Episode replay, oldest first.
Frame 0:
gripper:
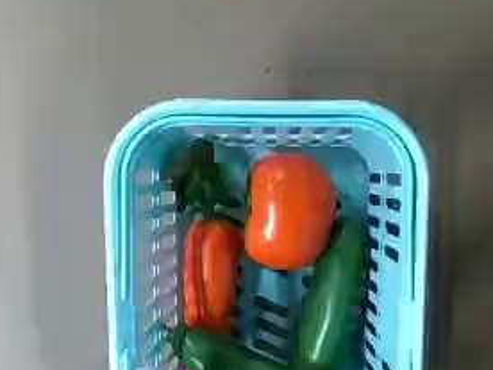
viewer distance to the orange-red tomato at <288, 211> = 501 millimetres
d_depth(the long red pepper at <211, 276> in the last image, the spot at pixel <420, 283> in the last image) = 121 millimetres
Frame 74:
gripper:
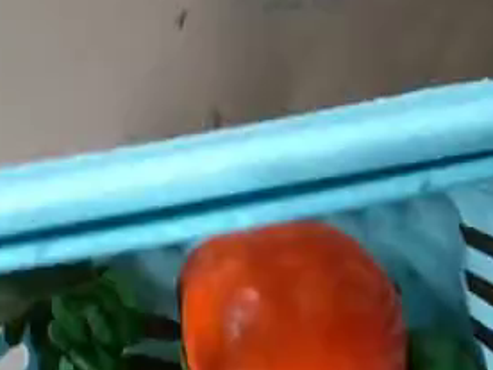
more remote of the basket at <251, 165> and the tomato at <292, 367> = the tomato
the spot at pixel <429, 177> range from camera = 100 millimetres
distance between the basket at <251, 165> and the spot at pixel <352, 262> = 106 millimetres
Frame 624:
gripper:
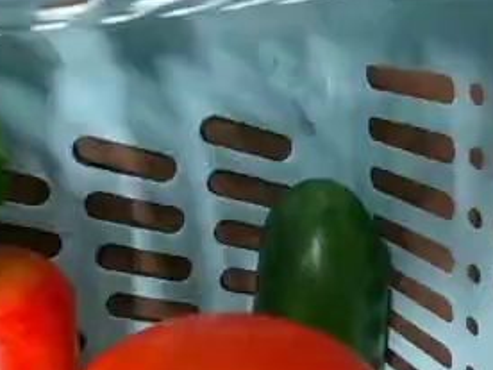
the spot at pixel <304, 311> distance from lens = 219 millimetres
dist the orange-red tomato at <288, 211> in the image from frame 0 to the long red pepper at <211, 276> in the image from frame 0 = 86 millimetres
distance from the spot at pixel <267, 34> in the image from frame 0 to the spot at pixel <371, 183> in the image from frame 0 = 145 millimetres
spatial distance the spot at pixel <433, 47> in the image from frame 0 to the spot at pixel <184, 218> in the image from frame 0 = 242 millimetres
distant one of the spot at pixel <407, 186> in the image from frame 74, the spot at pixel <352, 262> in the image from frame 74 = the spot at pixel <352, 262> in the image from frame 74
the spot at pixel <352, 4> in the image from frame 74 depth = 243 millimetres
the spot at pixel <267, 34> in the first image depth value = 572 millimetres
